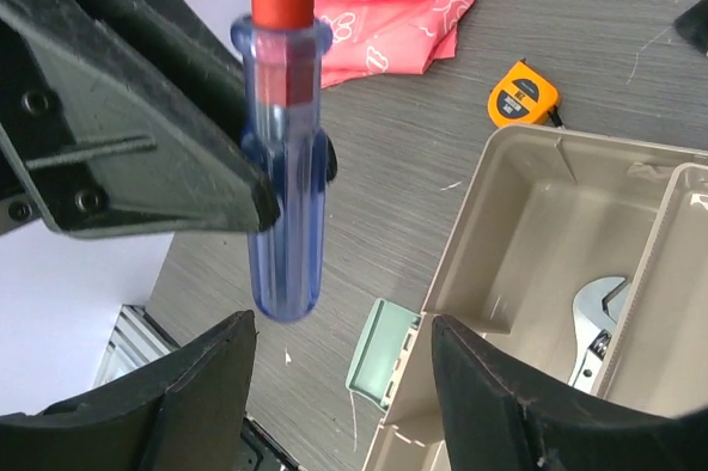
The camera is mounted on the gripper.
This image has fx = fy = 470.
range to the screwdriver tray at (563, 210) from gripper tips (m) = 0.351
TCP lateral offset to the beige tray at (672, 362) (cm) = right by 18.9
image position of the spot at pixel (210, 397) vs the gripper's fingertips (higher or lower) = lower
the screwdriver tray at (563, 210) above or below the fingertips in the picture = above
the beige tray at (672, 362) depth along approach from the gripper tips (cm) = 4.8
